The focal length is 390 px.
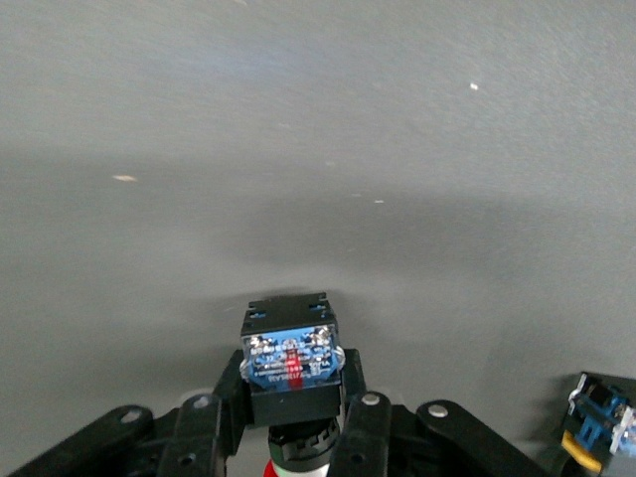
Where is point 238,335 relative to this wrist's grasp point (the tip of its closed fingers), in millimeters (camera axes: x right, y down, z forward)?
(-26, -21, 8)

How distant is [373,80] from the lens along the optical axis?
146 millimetres

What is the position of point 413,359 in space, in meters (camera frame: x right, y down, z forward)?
(0.044, 0.055, 0.182)

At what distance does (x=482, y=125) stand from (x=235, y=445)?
15.0cm

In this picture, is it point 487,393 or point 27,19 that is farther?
point 487,393

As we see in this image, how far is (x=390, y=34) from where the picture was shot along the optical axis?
14.1 cm

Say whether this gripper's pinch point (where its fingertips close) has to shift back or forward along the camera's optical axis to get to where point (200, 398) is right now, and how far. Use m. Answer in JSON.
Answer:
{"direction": "back", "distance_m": 0.045}

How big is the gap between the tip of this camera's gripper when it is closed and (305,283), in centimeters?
4.5

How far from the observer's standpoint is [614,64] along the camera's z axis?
0.495 ft

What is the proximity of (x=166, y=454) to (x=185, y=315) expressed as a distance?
0.085 m

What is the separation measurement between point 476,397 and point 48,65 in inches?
9.08

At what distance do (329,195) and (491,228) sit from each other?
2.84 inches

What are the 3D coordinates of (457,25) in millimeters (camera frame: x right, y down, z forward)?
(51, -81, 142)

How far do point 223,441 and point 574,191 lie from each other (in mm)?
168

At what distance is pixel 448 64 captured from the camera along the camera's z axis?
5.74 inches

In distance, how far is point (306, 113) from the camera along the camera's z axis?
14.7cm

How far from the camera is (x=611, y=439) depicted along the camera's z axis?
0.165 metres

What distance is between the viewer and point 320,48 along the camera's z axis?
0.141 m

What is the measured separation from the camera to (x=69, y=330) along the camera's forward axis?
0.543ft

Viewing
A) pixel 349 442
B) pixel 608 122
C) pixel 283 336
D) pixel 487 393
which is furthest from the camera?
pixel 487 393

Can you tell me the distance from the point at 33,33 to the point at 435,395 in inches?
8.74

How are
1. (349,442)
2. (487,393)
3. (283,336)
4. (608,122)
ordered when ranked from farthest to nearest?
(487,393) → (608,122) → (283,336) → (349,442)

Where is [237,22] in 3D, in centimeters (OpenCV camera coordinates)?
(-3.0, -7.9, 13.6)

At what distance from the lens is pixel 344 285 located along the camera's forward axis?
16.9 centimetres

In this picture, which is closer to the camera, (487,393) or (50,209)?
(50,209)

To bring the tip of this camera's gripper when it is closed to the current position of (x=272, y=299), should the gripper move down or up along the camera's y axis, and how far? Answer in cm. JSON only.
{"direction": "up", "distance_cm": 3.9}
